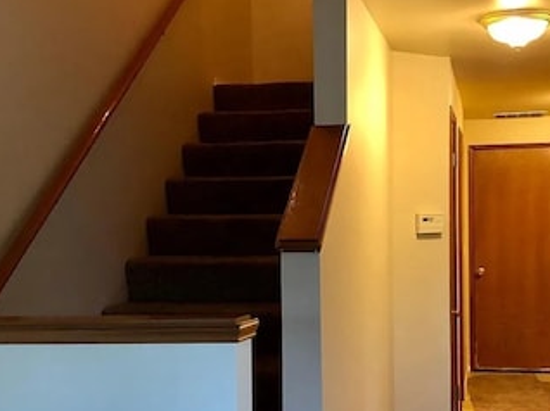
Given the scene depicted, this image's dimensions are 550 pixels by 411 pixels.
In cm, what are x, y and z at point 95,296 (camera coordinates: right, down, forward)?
(-67, 34, 314)

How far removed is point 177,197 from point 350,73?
54.7 inches

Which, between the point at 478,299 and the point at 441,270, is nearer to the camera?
the point at 441,270

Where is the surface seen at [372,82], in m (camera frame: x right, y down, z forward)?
(0.38, -0.48, 3.25)

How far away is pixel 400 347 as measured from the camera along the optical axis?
12.9ft

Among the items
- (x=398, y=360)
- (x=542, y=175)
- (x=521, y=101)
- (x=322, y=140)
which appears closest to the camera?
(x=322, y=140)

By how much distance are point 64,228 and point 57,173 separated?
191 millimetres

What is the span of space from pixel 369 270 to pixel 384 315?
509mm

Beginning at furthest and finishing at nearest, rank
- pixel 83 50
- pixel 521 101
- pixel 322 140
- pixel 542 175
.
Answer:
pixel 542 175 → pixel 521 101 → pixel 83 50 → pixel 322 140

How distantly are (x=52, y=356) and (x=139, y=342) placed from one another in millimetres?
163

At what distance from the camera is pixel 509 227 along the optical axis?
6.89m

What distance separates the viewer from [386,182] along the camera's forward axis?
372 centimetres

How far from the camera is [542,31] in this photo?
3233 millimetres

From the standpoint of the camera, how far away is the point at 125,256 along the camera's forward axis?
3414mm

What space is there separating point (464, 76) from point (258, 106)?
3.89 ft

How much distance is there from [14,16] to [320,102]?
1.00 meters

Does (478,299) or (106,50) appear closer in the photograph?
(106,50)

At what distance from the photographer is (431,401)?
397cm

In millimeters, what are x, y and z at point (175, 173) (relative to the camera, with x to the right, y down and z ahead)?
(-468, -148, 3969)

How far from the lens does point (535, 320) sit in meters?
6.81

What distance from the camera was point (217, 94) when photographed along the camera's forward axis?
4.63 m

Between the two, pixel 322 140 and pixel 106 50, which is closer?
pixel 322 140

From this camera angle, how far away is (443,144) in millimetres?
4077
